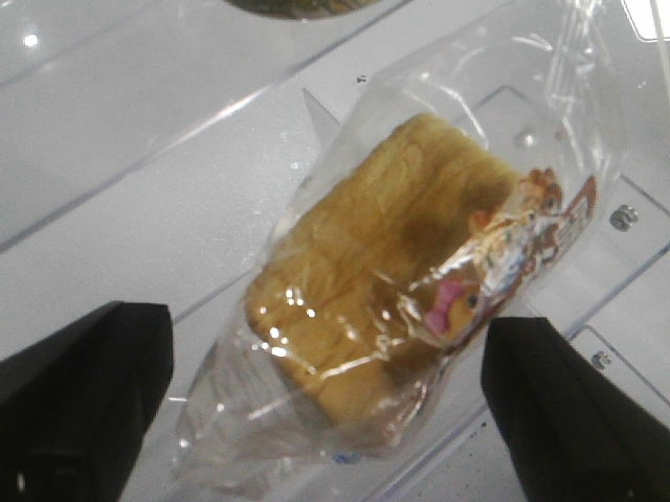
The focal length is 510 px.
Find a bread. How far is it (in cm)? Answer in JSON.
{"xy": [321, 298], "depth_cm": 11.7}
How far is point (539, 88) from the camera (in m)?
0.358
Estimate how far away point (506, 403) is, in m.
0.094
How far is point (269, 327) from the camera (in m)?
0.117
